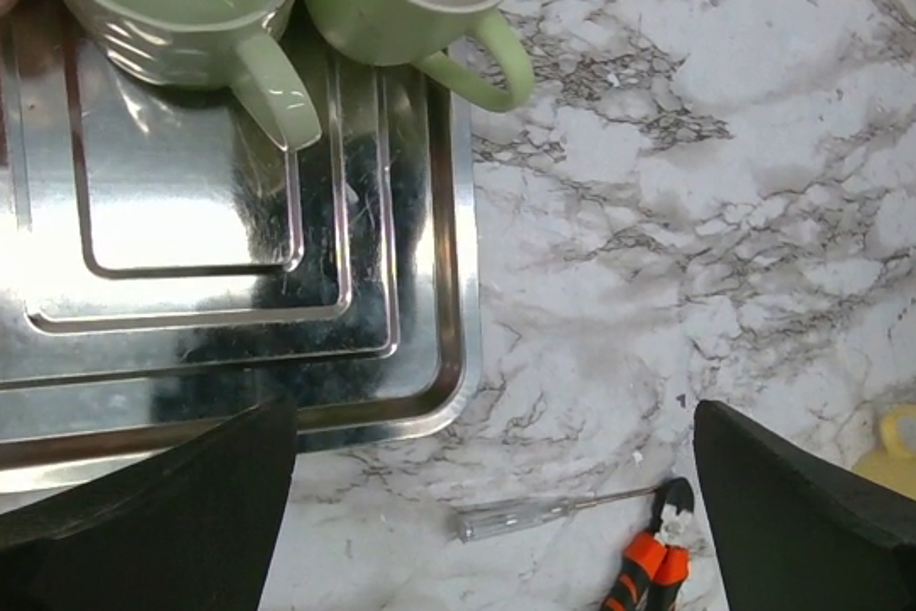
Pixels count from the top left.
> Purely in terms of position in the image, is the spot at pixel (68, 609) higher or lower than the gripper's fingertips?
Lower.
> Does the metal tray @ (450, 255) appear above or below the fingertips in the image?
Above.
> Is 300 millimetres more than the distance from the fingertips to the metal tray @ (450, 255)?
Yes.
